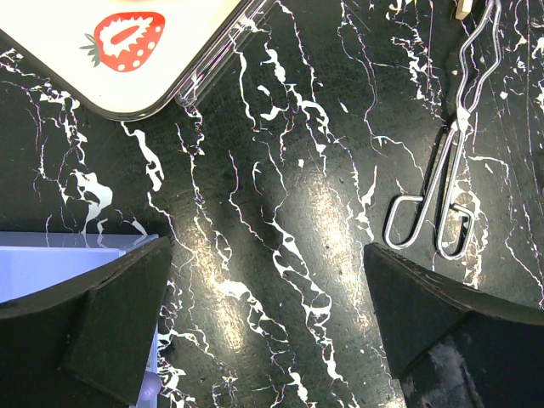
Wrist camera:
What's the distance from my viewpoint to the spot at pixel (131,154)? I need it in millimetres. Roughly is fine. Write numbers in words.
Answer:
two hundred seventy-two millimetres
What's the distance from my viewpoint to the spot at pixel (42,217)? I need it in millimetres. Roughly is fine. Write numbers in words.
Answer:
two hundred seventy millimetres
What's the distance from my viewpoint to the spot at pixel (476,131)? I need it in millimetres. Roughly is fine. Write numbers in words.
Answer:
two hundred eighty-eight millimetres
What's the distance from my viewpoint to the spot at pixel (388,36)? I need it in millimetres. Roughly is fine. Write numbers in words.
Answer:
two hundred seventy-nine millimetres
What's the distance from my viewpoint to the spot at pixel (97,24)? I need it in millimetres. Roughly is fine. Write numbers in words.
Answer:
two hundred fifty-nine millimetres
